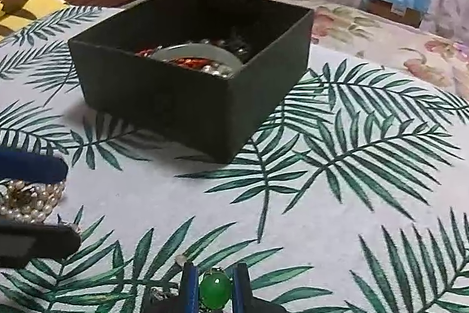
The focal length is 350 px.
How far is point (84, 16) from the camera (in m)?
0.39
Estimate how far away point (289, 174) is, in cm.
19.4
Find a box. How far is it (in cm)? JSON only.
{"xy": [209, 113], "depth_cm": 18.0}
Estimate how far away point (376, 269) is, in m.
0.15
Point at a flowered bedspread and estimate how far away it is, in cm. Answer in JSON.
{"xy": [409, 225], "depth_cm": 16.6}
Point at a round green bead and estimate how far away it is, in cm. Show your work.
Position in the image: (215, 291)
Opposite edges: (215, 270), (215, 309)
Size in the image = 309 - 270 = 39 px
Real size ~ 1.4 cm
Depth = focal length * real size / size in the image = 350 * 1.4 / 39 = 12.6 cm
